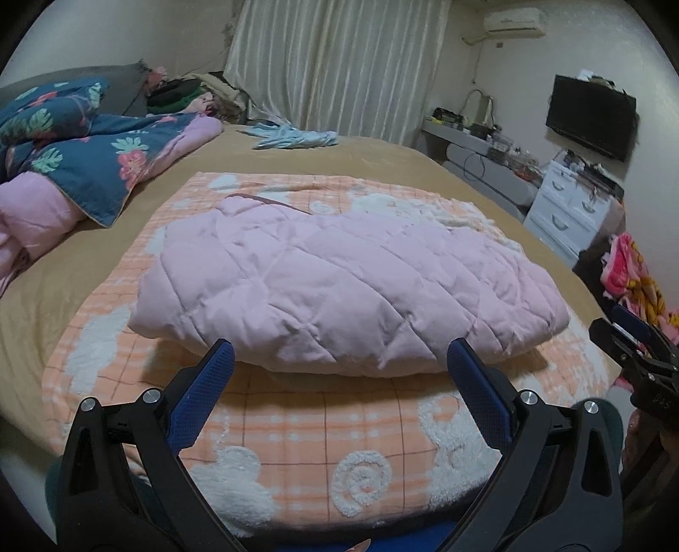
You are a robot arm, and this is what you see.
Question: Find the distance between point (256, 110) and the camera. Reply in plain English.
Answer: Depth: 226.9 cm.

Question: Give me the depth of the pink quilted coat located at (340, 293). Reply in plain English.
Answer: Its depth is about 23.9 cm.

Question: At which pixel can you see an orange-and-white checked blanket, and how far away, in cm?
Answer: (297, 429), 22.4 cm

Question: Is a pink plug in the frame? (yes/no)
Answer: no

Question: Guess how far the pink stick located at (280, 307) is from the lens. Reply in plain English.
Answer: I can't tell, because I don't see any pink stick.

